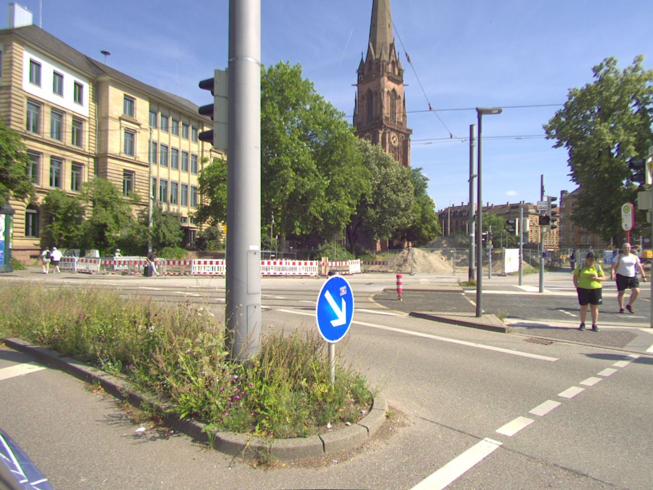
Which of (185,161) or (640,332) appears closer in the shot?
(640,332)

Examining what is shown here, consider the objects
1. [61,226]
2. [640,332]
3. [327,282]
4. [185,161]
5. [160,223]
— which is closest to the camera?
[327,282]

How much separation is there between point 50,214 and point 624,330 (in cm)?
4433

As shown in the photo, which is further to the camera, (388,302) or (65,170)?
(65,170)

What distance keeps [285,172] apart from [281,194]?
7.26 feet

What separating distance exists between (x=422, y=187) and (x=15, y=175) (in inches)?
2471

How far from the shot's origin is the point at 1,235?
28.3 m

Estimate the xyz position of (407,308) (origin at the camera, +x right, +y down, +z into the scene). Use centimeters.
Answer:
(231, 175, 1157)

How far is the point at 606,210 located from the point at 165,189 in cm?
4973

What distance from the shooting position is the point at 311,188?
3829 cm

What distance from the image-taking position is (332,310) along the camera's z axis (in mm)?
10838

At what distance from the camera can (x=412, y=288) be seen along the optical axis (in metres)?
17.0

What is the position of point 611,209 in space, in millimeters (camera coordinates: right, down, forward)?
(28771, -3507, 40955)

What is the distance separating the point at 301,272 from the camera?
31126 millimetres

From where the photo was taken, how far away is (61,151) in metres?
39.7

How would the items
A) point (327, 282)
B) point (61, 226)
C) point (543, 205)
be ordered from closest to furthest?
point (327, 282), point (543, 205), point (61, 226)

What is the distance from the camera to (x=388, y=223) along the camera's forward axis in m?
49.0

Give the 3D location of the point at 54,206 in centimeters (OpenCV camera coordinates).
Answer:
(-2422, -335, 3642)

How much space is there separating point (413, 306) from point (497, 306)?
2486 millimetres

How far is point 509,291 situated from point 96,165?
4326 cm

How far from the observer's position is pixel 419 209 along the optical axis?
70799mm

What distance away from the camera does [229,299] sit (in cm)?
1371

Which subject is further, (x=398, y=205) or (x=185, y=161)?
(x=185, y=161)
